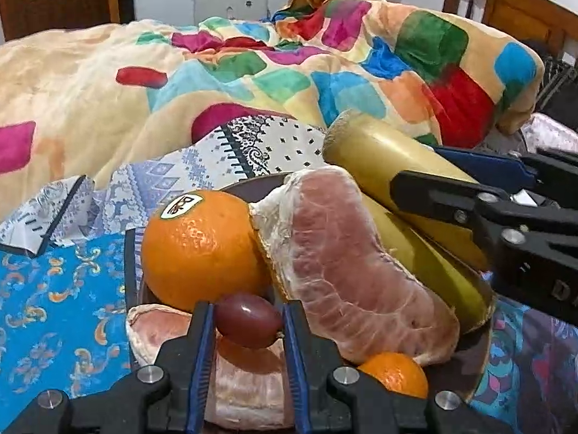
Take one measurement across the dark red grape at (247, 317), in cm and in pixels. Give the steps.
True size ≈ 1.8 cm
Edges: (242, 347), (252, 295)
Apparent size = √((252 - 242)² + (347 - 295)²) = 53 px
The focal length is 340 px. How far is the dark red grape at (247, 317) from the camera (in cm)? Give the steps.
Distance = focal length × true size / apparent size = 340 × 1.8 / 53 = 11.5 cm
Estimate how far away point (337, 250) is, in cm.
12.4
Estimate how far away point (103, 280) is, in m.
0.191
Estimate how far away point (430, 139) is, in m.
0.465
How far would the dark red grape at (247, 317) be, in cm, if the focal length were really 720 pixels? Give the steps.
Distance = focal length × true size / apparent size = 720 × 1.8 / 53 = 24.5 cm
